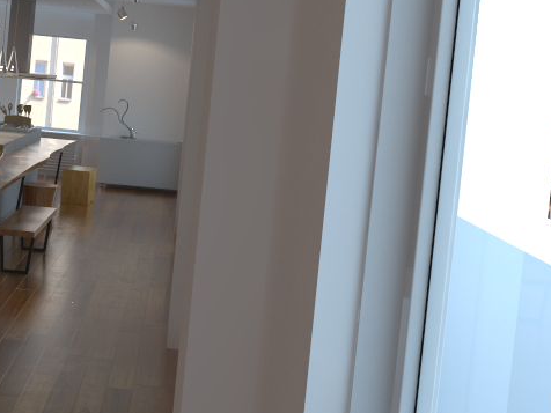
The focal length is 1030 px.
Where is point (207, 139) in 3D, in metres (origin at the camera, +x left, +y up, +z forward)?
(0.12, 0.12, 1.79)

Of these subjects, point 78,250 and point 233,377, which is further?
point 78,250

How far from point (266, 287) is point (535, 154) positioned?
0.97 metres

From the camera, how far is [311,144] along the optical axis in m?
1.35

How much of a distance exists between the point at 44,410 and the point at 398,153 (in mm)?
4402

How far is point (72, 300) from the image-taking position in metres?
7.65

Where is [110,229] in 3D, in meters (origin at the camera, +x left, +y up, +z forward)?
(1.78, -0.25, 11.06)

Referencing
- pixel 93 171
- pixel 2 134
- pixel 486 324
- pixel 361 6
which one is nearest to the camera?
pixel 486 324

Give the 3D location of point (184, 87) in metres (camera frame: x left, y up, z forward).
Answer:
(1.34, 1.75, 14.99)

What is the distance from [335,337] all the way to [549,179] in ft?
1.48

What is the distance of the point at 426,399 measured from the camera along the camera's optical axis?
114 centimetres

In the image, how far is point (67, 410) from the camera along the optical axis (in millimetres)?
5283

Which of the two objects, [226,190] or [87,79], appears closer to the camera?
[226,190]

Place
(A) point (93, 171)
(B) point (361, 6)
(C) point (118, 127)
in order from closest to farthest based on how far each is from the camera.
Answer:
(B) point (361, 6) < (A) point (93, 171) < (C) point (118, 127)

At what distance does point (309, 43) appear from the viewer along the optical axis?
1475 millimetres

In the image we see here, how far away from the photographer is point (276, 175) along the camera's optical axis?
1.80 metres

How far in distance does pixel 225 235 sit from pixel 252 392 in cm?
28

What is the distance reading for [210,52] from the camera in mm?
2184

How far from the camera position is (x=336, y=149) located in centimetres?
119

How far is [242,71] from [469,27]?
29.2 inches

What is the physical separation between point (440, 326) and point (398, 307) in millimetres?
103

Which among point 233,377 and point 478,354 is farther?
point 233,377

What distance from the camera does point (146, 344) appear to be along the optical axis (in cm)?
669
